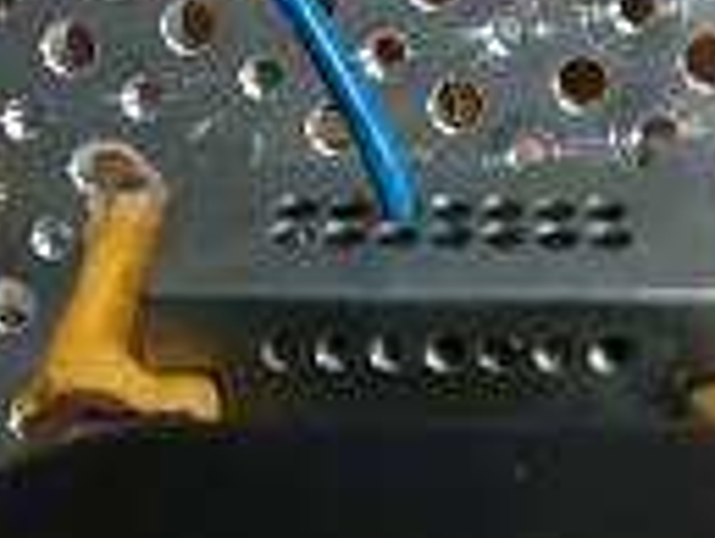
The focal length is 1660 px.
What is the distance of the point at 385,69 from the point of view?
0.262m

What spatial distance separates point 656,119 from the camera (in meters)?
0.258

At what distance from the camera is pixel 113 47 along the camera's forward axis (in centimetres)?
26.6

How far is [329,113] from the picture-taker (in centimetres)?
26.7

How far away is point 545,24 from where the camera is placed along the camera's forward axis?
0.838 feet

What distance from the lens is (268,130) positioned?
0.267 metres

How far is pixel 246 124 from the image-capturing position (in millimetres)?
267

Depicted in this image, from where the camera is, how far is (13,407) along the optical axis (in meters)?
0.286
